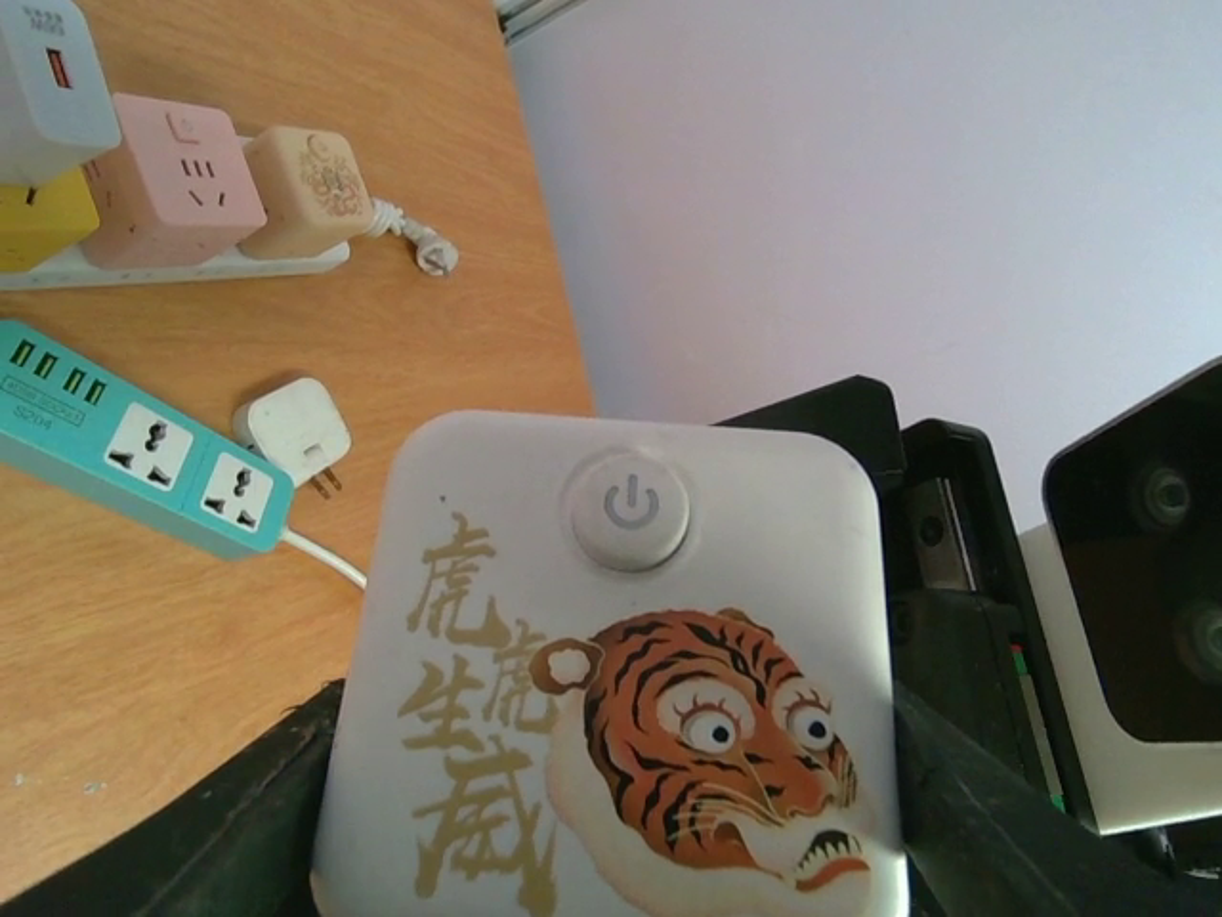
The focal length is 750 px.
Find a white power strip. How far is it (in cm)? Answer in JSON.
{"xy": [62, 272], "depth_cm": 34.3}
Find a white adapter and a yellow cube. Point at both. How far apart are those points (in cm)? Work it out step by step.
White adapter: at (291, 425), depth ≈ 44.8 cm
Yellow cube: at (308, 176), depth ≈ 40.3 cm
Difference in the image plane ≈ 13.6 cm
Depth difference = 44.8 - 40.3 = 4.5 cm
Straight-line distance = sqrt(difference in the image plane^2 + depth difference^2) = sqrt(13.6^2 + 4.5^2) = 14.3 cm
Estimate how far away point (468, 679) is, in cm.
8.0
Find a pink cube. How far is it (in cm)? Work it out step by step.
Location: (176, 199)
Opposite edges: (173, 264), (177, 103)
Apparent span = sqrt((177 - 173)^2 + (264 - 103)^2) = 161 px
Real span ≈ 7.6 cm
Depth = focal length * real span / apparent span = 750 * 7.6 / 161 = 35.4 cm
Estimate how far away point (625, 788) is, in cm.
7.4
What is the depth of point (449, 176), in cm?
66.7
